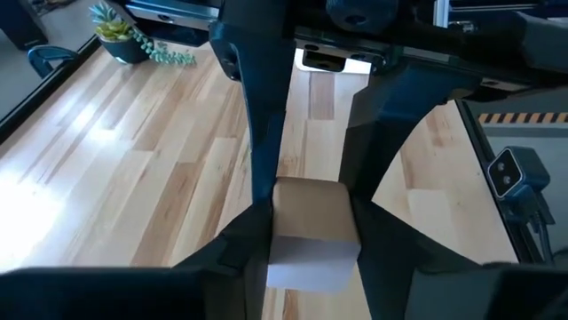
### What's farther from the viewpoint: point (340, 128) or point (381, 261)?
1) point (381, 261)
2) point (340, 128)
2

### What's farther from the viewpoint: point (282, 46) or point (31, 15)?
1) point (31, 15)
2) point (282, 46)
1

### What's farther from the viewpoint: the plain tan block at (311, 223) or point (213, 146)?
1) point (213, 146)
2) the plain tan block at (311, 223)
1

### What's farther from the viewpoint: point (242, 55) or point (259, 251)?
1) point (259, 251)
2) point (242, 55)
2

